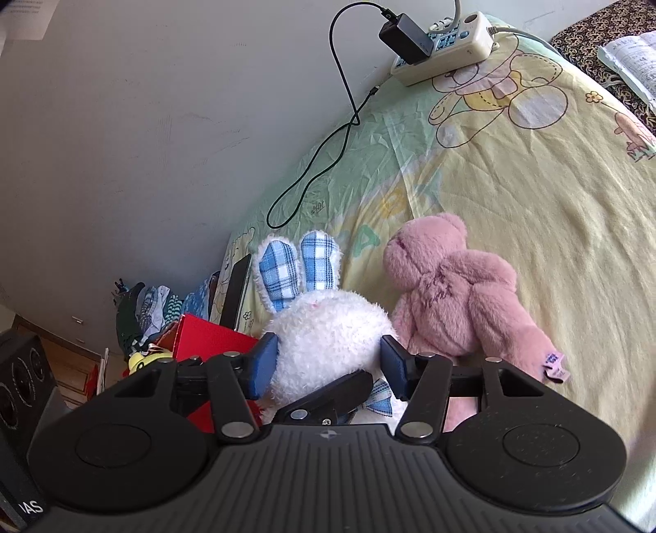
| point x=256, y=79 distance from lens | 47 cm |
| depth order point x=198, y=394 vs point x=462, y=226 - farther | point x=462, y=226 |
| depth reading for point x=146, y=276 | 101 cm |
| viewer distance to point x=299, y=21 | 38 cm |
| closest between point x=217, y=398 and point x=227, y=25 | point x=217, y=398 |
